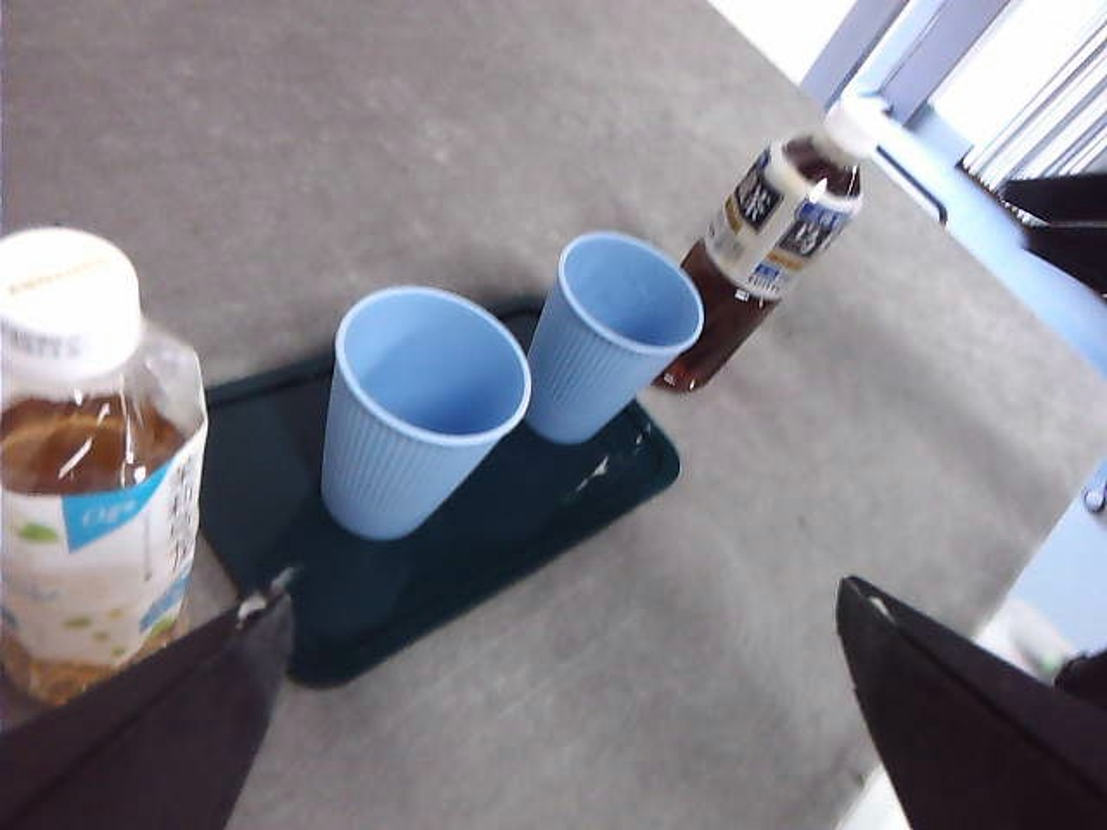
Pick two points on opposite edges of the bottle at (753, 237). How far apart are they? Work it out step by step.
Actual size ~ 5.6 cm
Opposite edges: (720, 211), (796, 271)
Size in the image = sqrt((796 - 720)**2 + (271 - 211)**2) = 97 px
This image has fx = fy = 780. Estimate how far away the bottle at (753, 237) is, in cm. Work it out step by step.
Depth = focal length * actual size / size in the image = 780 * 5.6 / 97 = 45.0 cm
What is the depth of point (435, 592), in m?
0.39
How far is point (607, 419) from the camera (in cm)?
46.7
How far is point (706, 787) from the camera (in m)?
0.39
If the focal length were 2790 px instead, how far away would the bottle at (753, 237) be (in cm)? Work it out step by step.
Depth = focal length * actual size / size in the image = 2790 * 5.6 / 97 = 161.1 cm
